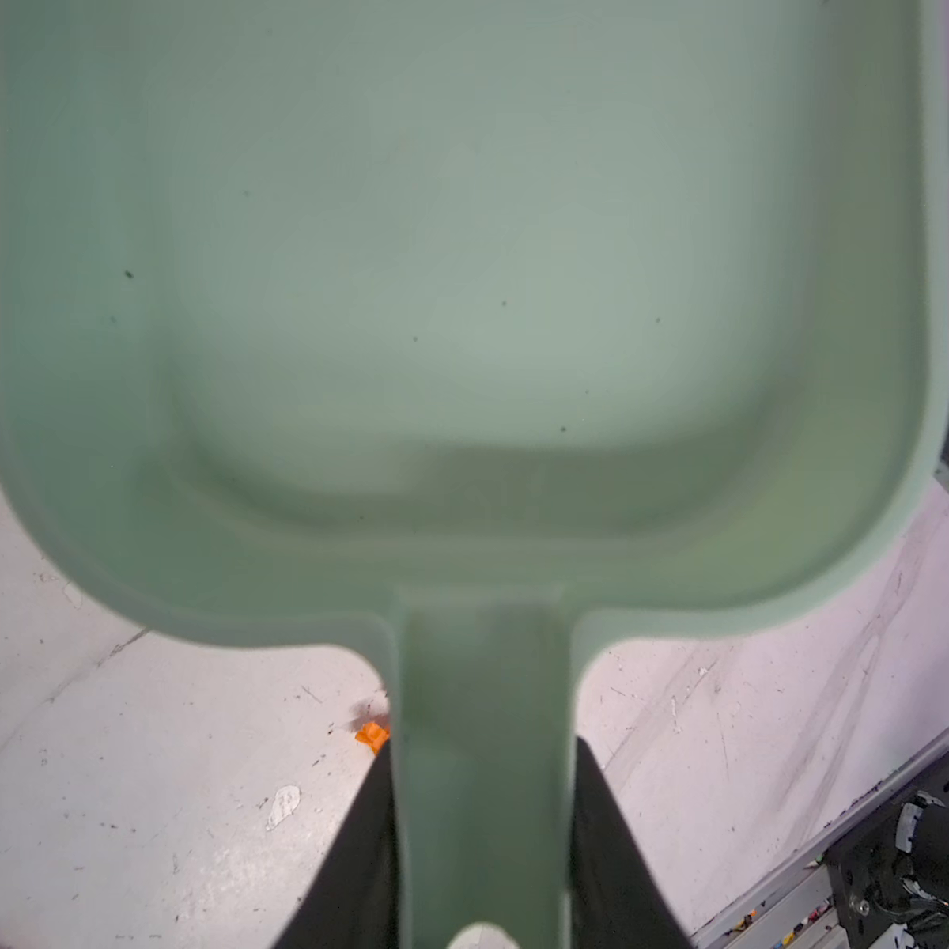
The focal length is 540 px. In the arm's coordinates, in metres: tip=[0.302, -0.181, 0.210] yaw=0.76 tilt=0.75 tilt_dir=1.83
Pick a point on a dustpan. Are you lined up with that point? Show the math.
Dustpan: pixel (455, 287)
Going straight down, the gripper lands at: (482, 776)
Error right in the image ≈ -0.010 m
Error up in the image ≈ 0.078 m
Image right, in the arm's axes = (cos(yaw), sin(yaw)) = (cos(0.76), sin(0.76)) = (0.725, 0.689)
Image up, in the arm's axes = (-sin(yaw), cos(yaw)) = (-0.689, 0.725)
Move = error right * image right + error up * image up = -0.010 * (0.725, 0.689) + 0.078 * (-0.689, 0.725) = (-0.061, 0.050) m
Target = tip + move = (0.302, -0.181) + (-0.061, 0.050) = (0.241, -0.131) m
Distance to move = sqrt((-0.061)^2 + 0.050^2) = 0.079 m
Lined up (within 0.02 m)? 0.079 >= 0.02, so no
